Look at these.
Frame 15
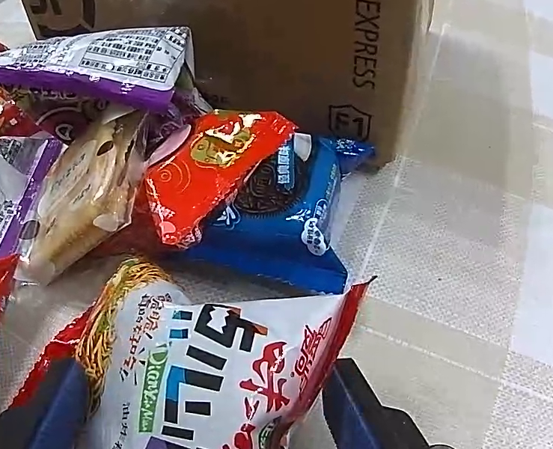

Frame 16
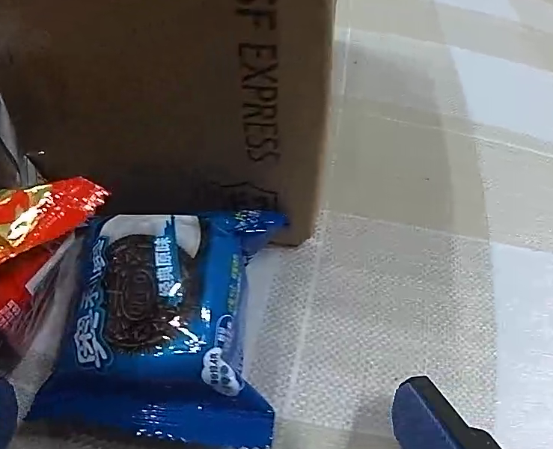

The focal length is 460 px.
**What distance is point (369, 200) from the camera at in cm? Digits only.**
18.9

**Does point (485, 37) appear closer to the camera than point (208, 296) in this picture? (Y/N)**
N.

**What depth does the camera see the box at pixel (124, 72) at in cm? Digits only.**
11.7

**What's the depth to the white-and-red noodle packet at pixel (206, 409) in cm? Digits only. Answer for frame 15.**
9.7

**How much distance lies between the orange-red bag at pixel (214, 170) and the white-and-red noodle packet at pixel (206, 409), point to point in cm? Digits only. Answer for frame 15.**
8.8

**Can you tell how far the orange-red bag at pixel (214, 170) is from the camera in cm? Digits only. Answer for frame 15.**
16.0

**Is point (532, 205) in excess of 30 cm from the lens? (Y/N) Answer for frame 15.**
N.

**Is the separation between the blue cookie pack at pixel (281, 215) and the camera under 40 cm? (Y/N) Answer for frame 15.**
Y.

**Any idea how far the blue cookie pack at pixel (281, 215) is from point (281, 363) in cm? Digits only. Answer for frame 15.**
8.2

